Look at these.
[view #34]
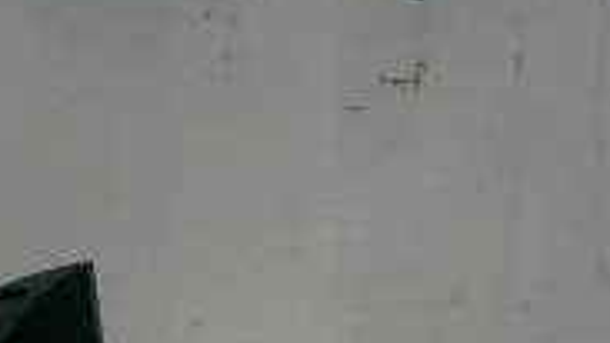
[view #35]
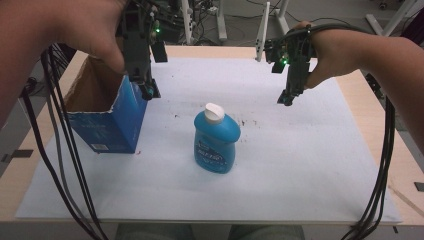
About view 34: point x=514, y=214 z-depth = 23 centimeters
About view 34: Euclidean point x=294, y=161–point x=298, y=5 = 5 centimeters
